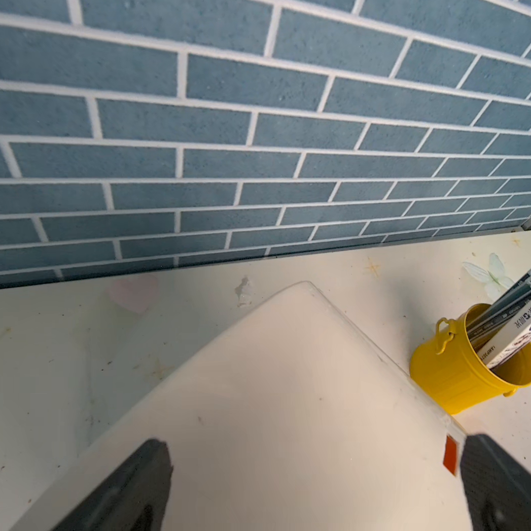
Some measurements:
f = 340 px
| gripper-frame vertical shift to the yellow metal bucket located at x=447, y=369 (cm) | down 21.0 |
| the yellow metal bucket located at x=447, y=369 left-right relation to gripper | right |
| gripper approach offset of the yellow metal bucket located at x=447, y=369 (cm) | 23.3 |
